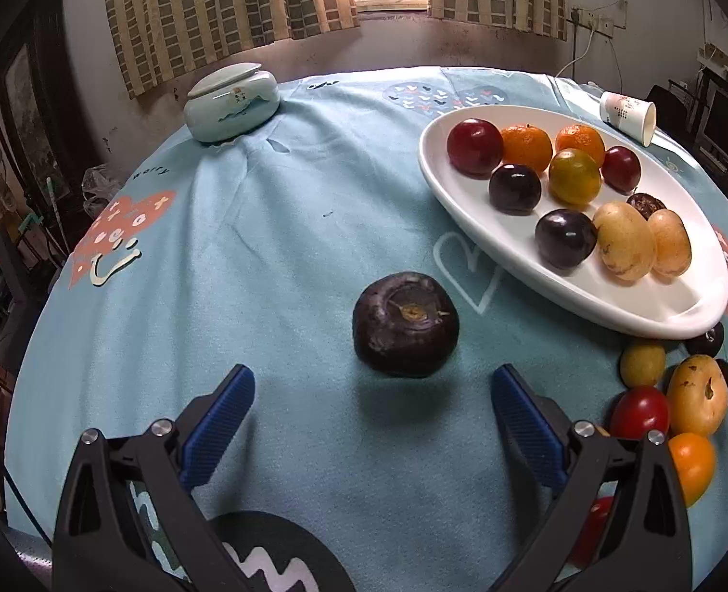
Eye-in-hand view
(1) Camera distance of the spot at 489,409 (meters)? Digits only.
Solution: 0.107
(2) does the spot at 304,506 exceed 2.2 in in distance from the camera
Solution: Yes
